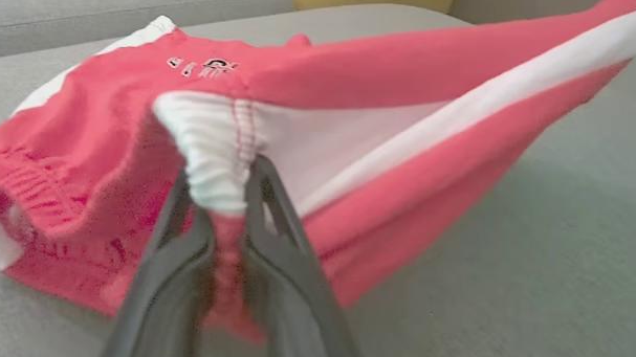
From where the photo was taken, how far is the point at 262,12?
0.714 metres

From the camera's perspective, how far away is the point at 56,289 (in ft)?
0.632

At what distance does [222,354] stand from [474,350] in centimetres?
11.5

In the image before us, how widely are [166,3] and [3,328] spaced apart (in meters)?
0.503

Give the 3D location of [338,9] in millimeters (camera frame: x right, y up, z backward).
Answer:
(26, 205, -623)

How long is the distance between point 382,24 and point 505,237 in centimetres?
33.0

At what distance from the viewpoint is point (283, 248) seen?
0.083 meters

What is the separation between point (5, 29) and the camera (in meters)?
0.478

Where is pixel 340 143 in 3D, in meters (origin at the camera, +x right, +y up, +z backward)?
(0.005, 0.008, -0.126)

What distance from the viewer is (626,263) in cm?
33.7

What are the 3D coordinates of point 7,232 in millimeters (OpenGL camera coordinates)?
(-125, -23, -193)

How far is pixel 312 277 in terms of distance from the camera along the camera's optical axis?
0.079 metres

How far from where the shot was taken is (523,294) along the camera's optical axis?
0.286m

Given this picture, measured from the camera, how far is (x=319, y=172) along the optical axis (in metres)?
0.123

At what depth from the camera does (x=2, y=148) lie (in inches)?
7.09
